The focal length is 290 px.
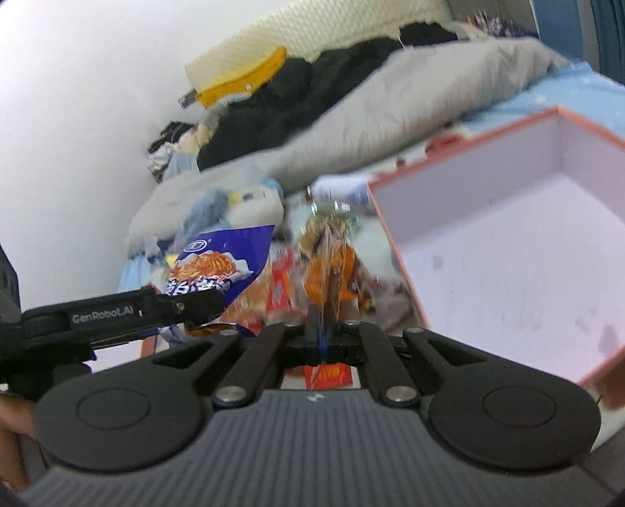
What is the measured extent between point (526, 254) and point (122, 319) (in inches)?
15.81

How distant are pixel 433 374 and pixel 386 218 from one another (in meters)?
0.332

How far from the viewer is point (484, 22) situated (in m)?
1.288

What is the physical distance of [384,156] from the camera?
58.3 cm

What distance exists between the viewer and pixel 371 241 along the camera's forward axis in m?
0.445

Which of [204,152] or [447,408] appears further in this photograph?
[204,152]

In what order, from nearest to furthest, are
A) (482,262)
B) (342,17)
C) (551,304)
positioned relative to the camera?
(551,304), (482,262), (342,17)

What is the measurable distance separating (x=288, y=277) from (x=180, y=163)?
109.1cm

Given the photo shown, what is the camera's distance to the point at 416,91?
22.57 inches

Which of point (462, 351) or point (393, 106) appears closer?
point (462, 351)

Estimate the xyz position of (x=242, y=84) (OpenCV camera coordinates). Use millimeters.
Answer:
(-462, -980, 1564)

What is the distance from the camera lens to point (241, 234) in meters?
0.241

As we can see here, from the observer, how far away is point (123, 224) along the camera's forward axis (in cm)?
135.5

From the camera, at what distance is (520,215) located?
1.101ft

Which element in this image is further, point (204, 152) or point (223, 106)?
point (223, 106)

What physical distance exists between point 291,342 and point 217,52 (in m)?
2.044

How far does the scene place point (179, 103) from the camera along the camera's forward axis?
1805 mm

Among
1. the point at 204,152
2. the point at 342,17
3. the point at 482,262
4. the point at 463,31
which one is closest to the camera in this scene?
the point at 482,262

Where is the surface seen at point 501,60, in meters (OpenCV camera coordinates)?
(0.455, -0.450, 0.500)

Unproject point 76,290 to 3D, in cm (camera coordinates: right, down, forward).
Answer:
(-107.6, 21.3, 95.2)

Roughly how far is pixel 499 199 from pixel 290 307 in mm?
347

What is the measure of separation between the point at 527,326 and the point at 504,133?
249 millimetres

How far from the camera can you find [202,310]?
0.170 metres
